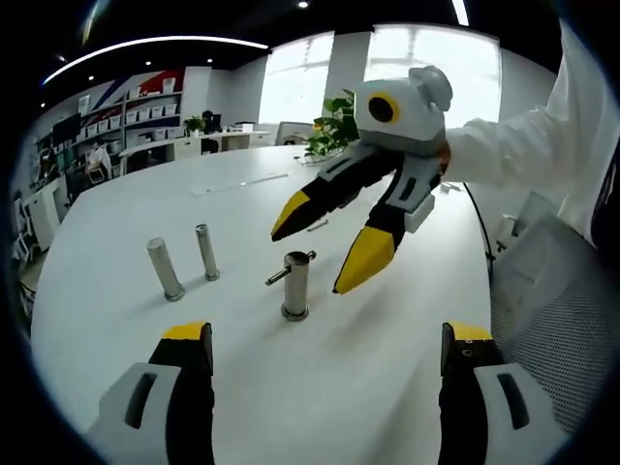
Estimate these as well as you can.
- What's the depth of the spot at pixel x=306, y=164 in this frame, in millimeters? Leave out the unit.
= 784
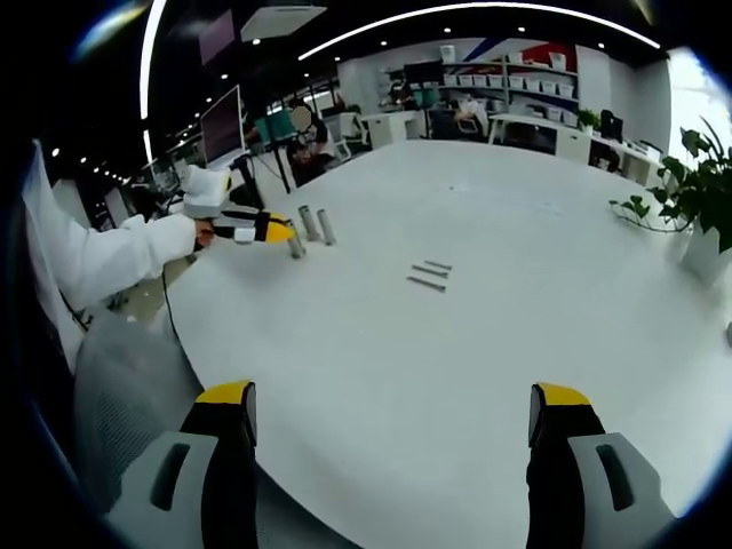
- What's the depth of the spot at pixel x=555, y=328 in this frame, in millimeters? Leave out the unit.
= 212
